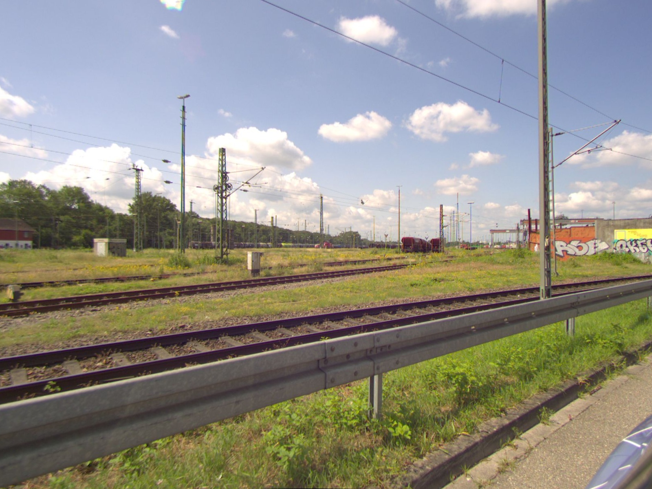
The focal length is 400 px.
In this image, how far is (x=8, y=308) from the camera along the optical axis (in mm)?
10803

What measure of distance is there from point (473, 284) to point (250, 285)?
29.0 feet

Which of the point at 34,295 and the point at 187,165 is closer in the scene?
the point at 34,295

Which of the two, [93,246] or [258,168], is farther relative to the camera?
[93,246]

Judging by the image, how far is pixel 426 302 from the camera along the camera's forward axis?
457 inches

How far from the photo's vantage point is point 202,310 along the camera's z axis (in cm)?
1015

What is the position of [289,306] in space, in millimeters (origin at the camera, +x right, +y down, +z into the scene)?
(-952, 1548, 10534)

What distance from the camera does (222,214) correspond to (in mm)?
31443

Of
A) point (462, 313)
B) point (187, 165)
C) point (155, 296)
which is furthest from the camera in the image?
point (187, 165)

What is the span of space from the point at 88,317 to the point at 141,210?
5321 centimetres

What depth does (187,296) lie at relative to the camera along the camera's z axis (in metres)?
13.7

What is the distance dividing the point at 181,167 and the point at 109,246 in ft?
87.9

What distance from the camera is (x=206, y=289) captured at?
14.8 metres

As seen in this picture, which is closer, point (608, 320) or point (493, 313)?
point (608, 320)

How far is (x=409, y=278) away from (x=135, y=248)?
49.0 meters

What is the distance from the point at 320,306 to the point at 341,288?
11.9ft

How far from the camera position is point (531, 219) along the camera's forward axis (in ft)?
151

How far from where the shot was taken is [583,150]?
20.3 meters

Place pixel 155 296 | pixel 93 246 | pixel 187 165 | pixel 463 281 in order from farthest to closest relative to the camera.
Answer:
pixel 93 246, pixel 187 165, pixel 463 281, pixel 155 296

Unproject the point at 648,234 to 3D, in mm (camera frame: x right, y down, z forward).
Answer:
(27913, -873, 36149)

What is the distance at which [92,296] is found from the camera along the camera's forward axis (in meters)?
12.7

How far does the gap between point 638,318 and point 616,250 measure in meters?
37.4

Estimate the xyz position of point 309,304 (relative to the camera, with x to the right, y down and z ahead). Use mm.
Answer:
(-474, 1588, 11147)
